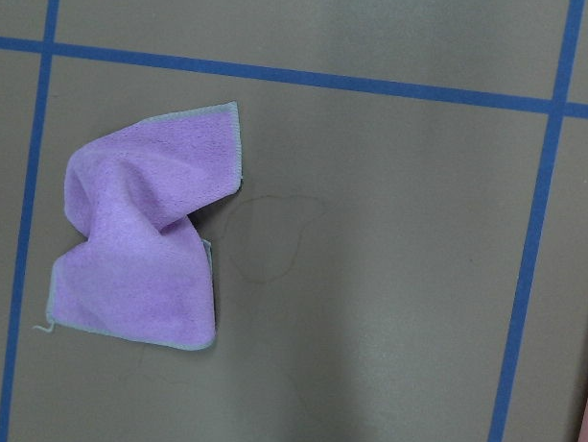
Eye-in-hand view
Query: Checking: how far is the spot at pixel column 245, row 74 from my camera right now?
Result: About 0.343 m.
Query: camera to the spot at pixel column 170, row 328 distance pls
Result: Its depth is about 0.337 m.
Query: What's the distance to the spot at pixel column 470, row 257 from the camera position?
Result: Close to 0.325 m.
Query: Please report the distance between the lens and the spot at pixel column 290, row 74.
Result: Around 0.338 m.
